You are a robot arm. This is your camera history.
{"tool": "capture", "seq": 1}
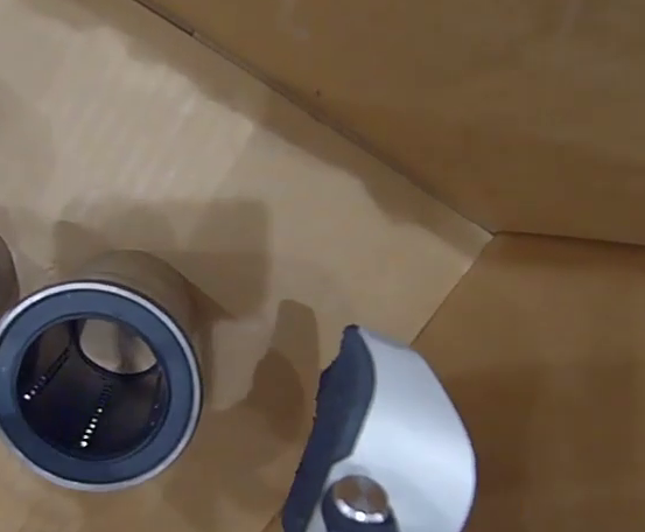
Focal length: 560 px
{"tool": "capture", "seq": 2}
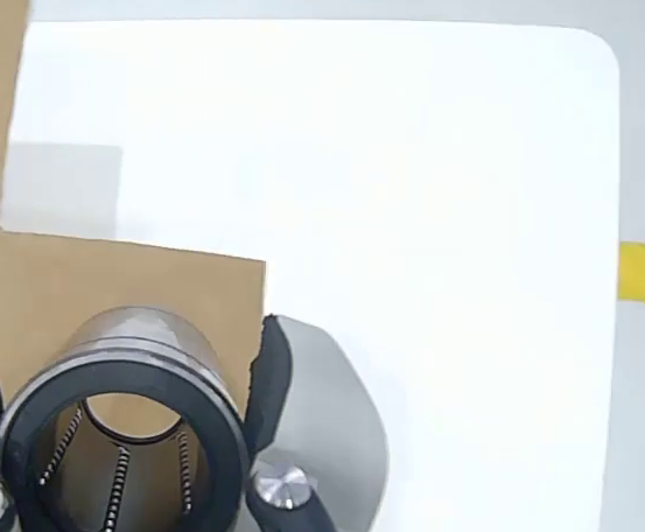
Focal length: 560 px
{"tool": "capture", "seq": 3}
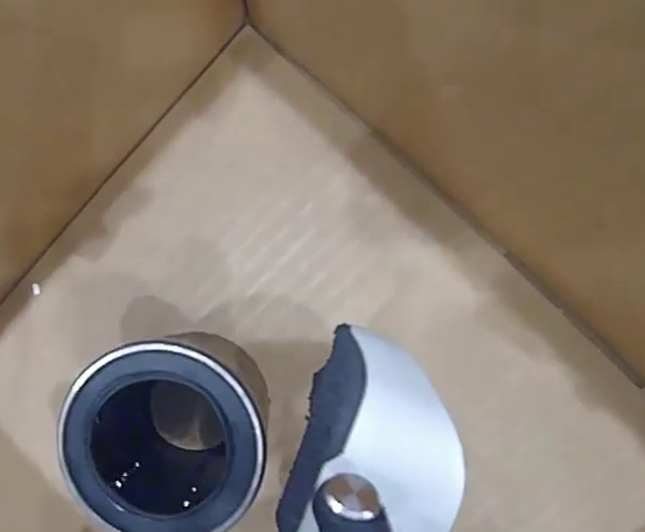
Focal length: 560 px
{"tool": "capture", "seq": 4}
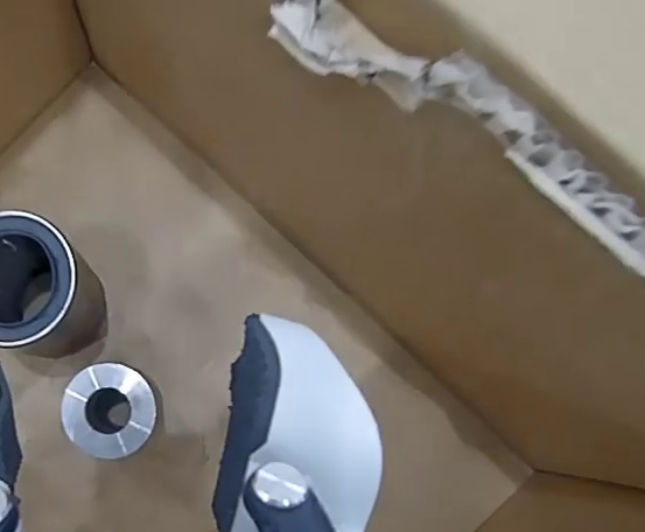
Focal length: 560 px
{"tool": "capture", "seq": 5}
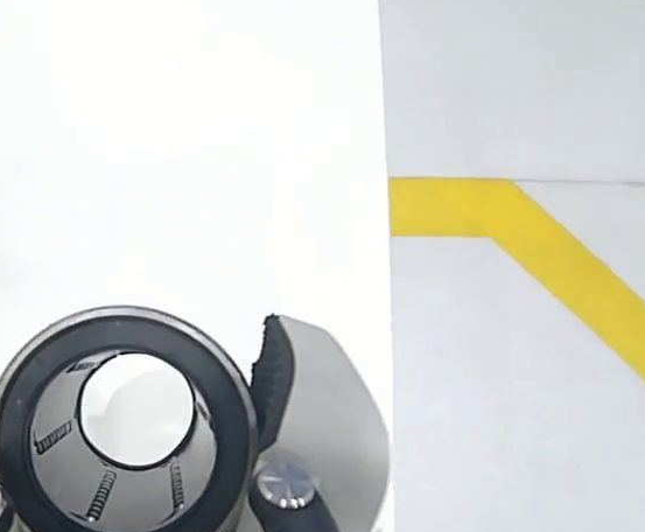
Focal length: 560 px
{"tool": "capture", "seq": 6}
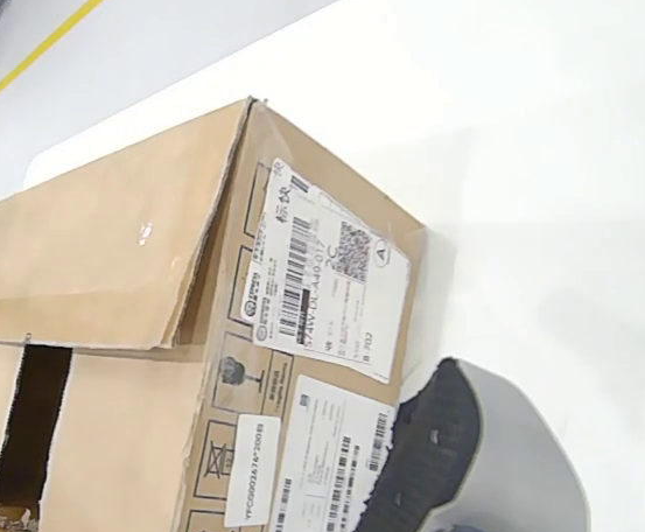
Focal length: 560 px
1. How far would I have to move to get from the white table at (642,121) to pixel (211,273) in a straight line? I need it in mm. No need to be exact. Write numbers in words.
two hundred twenty-eight millimetres
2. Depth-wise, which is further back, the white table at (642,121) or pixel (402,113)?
pixel (402,113)
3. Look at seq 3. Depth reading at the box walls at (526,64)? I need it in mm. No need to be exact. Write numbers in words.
one hundred nineteen millimetres
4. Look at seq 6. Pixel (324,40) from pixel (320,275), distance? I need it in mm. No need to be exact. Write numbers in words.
two hundred seventy-five millimetres
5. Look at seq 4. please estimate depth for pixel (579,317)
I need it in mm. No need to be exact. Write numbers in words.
one hundred sixty-four millimetres
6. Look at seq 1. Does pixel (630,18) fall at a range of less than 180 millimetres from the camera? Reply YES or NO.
YES
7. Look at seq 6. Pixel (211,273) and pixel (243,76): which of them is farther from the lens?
pixel (243,76)
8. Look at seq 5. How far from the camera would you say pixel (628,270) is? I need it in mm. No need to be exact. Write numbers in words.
one thousand two millimetres
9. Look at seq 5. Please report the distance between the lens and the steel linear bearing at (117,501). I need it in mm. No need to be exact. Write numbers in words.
one hundred millimetres
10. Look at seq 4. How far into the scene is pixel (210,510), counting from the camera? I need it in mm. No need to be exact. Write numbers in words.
two hundred forty-two millimetres
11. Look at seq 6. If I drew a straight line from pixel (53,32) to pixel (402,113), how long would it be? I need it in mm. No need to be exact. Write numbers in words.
two thousand eight hundred forty-four millimetres
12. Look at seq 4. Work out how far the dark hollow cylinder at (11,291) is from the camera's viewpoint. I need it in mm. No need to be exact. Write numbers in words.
two hundred four millimetres
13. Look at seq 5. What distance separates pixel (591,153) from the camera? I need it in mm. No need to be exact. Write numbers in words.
one thousand forty-six millimetres
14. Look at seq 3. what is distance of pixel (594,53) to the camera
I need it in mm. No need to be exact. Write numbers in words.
one hundred four millimetres
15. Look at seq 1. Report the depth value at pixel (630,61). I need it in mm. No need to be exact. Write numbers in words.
eighty-three millimetres
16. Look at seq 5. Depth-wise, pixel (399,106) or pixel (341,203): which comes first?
pixel (341,203)
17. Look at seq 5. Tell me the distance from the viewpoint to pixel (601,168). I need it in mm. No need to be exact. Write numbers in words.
one thousand forty-two millimetres
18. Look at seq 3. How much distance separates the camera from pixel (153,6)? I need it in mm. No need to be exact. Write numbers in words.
one hundred forty-eight millimetres
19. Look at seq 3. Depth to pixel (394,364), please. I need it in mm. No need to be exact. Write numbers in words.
one hundred three millimetres
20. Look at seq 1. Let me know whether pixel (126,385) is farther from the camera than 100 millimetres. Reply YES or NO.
YES
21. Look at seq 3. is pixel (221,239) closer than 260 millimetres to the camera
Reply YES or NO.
YES
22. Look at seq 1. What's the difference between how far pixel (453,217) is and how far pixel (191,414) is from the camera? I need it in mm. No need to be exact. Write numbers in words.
eighty millimetres
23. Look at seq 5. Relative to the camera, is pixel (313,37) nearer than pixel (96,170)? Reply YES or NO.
NO
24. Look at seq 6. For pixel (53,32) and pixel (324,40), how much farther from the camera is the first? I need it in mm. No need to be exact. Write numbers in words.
two thousand one hundred eighty-two millimetres
